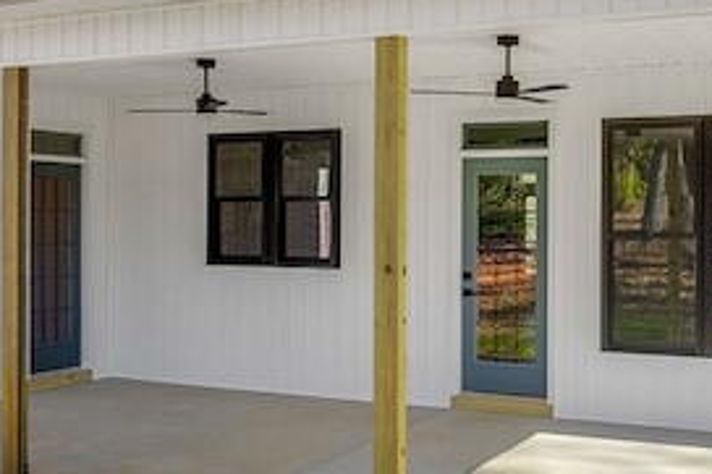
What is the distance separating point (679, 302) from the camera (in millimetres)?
7532

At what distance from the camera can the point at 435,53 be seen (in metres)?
6.91

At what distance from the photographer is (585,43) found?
21.1 feet

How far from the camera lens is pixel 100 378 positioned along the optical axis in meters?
9.76

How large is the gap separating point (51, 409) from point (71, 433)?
0.91 meters

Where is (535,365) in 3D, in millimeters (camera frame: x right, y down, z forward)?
(1294, 923, 8167)

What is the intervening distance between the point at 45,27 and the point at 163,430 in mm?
2933

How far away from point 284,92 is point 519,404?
3.11 meters

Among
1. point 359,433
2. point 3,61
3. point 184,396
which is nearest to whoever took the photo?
point 3,61

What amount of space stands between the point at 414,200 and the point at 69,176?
3.07 metres

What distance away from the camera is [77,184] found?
9676 millimetres

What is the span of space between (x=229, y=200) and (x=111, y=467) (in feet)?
10.7

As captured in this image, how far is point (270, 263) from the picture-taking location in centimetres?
915

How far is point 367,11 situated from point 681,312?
3.64m

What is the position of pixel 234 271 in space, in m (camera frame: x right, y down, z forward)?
(-1.01, 0.28, 9.38)

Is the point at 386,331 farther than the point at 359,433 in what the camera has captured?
No

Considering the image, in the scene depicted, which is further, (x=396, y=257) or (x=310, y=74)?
(x=310, y=74)

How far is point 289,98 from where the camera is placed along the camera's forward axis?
9105 millimetres

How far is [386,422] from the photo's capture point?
5.08 meters

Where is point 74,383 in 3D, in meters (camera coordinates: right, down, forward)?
(-2.34, 1.22, 9.47)

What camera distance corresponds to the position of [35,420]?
26.1 feet

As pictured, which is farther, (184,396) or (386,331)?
(184,396)

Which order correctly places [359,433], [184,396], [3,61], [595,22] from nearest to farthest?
[595,22] → [3,61] → [359,433] → [184,396]
